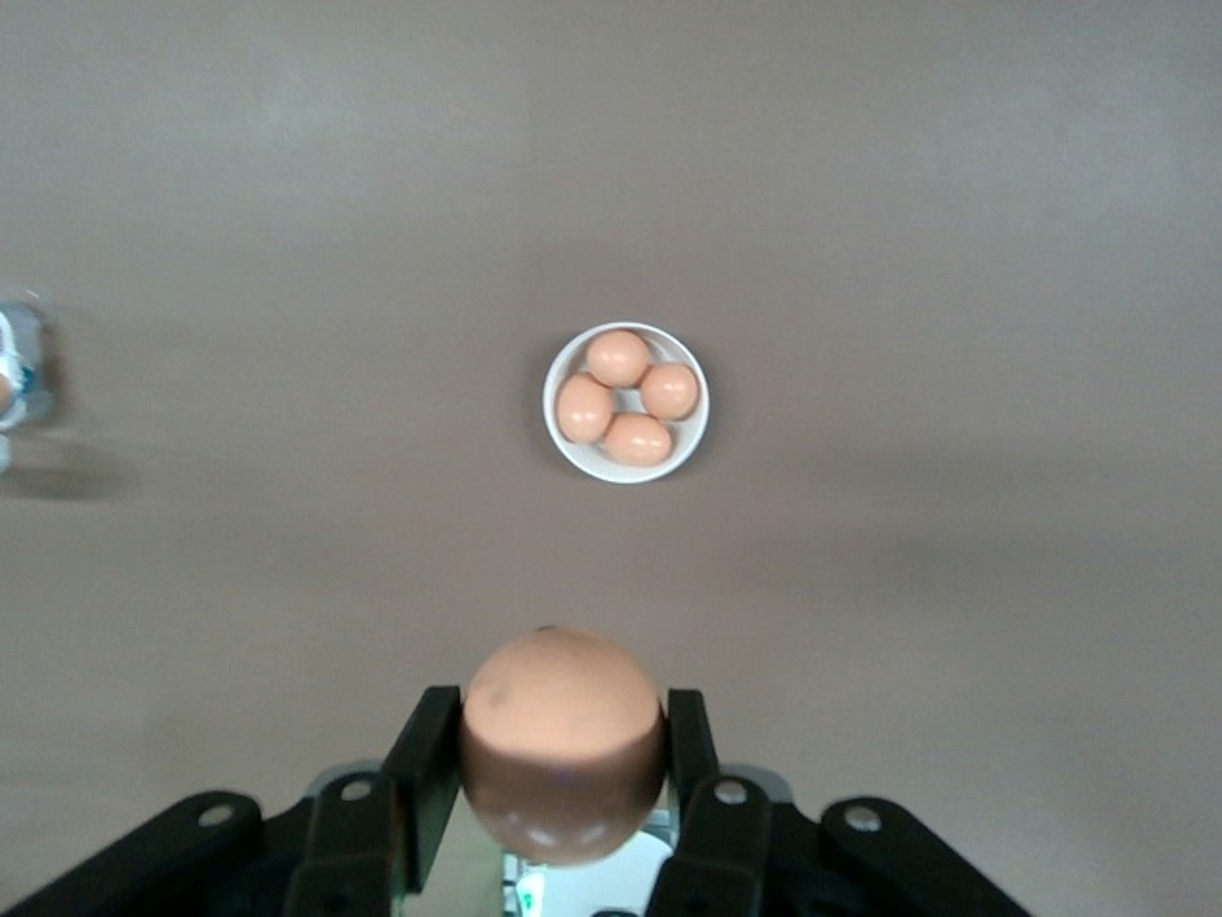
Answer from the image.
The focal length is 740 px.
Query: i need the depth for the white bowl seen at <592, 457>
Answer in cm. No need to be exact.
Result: around 56 cm
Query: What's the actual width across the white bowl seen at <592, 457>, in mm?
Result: around 122 mm
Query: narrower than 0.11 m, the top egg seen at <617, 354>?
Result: yes
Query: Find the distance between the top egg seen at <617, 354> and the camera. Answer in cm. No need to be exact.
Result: around 53 cm
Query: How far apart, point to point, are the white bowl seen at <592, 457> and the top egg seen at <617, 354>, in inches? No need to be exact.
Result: around 3 in
